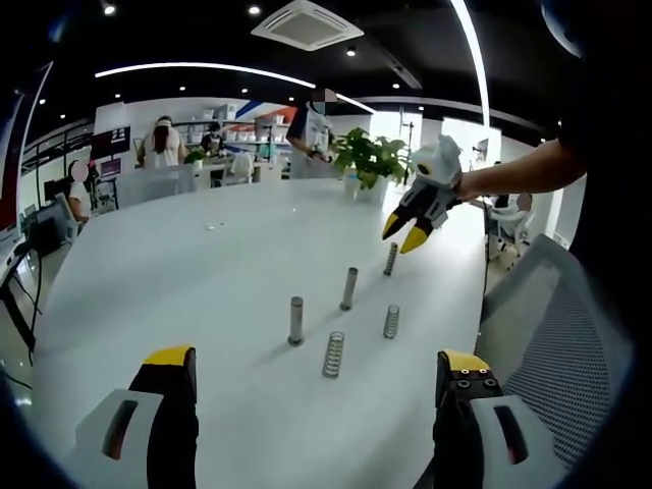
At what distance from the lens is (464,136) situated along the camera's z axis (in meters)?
3.593

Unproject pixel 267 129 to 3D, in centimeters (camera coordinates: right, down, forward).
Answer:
(-103.4, -228.1, 345.3)

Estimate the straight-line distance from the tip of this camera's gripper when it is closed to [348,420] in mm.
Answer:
87

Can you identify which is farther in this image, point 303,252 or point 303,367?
point 303,252

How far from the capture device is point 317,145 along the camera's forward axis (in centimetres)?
144.2

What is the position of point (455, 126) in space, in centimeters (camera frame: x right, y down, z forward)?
(307.0, -291.0, 366.0)

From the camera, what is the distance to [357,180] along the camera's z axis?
90.7 cm

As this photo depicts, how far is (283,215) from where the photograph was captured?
0.630 meters

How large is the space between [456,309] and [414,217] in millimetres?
170

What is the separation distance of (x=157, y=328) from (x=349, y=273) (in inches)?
9.83

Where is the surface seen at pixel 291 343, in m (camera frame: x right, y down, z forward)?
(-0.033, 0.098, 0.215)

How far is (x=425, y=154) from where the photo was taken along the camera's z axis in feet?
0.914

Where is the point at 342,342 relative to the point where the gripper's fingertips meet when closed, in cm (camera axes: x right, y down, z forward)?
(1.8, 4.0, 10.5)

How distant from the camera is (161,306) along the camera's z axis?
228 mm

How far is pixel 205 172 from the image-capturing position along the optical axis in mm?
2396

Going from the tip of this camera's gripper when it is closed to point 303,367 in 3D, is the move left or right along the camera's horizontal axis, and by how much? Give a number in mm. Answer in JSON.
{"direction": "left", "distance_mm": 23}

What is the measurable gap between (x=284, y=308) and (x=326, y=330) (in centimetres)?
6.3

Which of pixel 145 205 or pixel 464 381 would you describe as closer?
pixel 464 381

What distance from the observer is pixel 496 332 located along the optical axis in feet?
0.780

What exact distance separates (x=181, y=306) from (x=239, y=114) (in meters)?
5.313

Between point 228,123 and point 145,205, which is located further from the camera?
point 228,123

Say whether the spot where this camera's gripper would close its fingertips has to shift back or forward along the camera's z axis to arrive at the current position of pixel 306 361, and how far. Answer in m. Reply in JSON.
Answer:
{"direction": "forward", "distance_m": 0.081}

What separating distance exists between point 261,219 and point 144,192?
795 millimetres

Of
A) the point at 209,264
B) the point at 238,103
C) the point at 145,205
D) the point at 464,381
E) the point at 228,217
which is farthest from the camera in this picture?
the point at 238,103

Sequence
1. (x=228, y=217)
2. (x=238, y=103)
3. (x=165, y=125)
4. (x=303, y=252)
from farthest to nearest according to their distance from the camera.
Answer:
(x=238, y=103)
(x=165, y=125)
(x=228, y=217)
(x=303, y=252)

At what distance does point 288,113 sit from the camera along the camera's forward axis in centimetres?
465.2

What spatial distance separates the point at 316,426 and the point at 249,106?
5.631m
